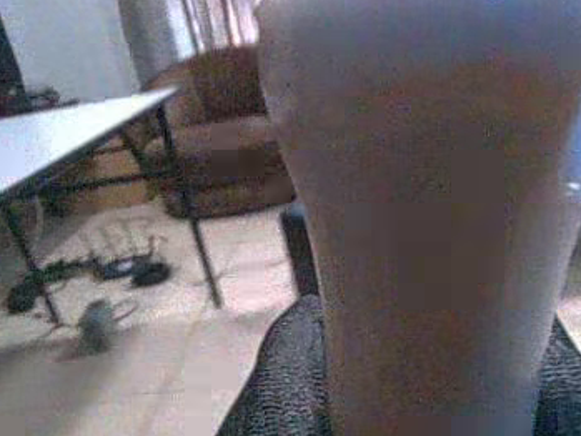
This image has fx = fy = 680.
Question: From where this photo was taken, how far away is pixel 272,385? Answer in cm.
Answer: 6.8 cm.

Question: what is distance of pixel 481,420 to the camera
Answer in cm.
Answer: 5.6 cm.

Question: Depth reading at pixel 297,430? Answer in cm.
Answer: 6.3 cm.

